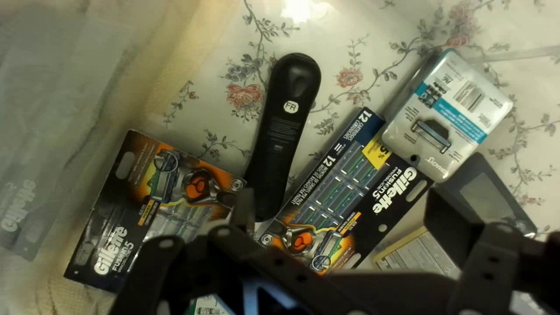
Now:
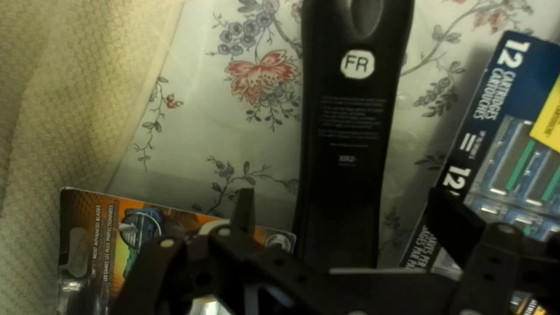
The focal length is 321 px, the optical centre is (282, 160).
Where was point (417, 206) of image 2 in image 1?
[305, 175]
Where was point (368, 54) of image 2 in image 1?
[296, 104]
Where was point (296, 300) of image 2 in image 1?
on the gripper
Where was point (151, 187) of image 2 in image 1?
[167, 138]
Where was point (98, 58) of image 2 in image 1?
[161, 65]
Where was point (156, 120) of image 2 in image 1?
[180, 103]
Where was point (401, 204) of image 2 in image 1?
[298, 173]
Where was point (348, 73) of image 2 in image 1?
[286, 109]
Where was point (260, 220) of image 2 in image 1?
[225, 168]
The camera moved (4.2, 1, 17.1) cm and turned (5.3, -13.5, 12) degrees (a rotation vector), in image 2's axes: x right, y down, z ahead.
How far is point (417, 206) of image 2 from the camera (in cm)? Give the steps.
Match in image 1: (305, 175)
Lens distortion: small
Without the rotation = (305, 175) rotated by (-5.3, 13.5, -12) degrees = (390, 193)
Disparity in x = 390 - 417 = -27 px
Pixels from centre = 390 - 282 = 108 px
Depth = (focal length * move right - pixels from centre * move ahead) / disparity = (321 * 4.2 - 108 * 17.1) / (-27) = (1348.2 - 1846.8) / (-27) = -498.6 / (-27) = 18.5 cm
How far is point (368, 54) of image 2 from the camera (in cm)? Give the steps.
Match in image 1: (296, 104)
Lens distortion: small
Without the rotation = (296, 104) rotated by (-5.3, 13.5, -12) degrees = (363, 123)
Disparity in y = 123 - 54 = 69 px
Pixels from centre = 123 - 160 = -37 px
Depth = (focal length * move down - pixels from centre * move ahead) / disparity = (321 * 1 - (-37) * 17.1) / 69 = (321 - (-632.7)) / 69 = 953.7 / 69 = 13.8 cm
